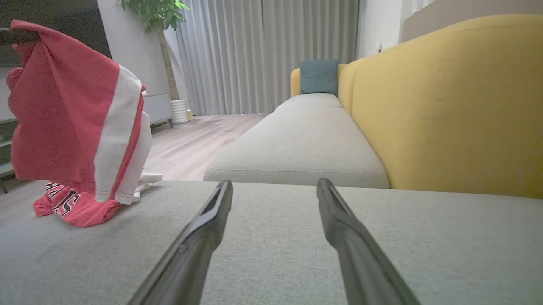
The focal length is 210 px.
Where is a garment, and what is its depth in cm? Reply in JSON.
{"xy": [82, 143], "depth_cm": 27.1}
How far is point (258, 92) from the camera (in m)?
3.777
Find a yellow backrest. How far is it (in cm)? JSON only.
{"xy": [447, 94], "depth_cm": 40.1}
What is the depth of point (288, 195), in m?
0.386
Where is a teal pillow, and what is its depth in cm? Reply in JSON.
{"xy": [317, 70], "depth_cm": 254.9}
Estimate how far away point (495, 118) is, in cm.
38.3
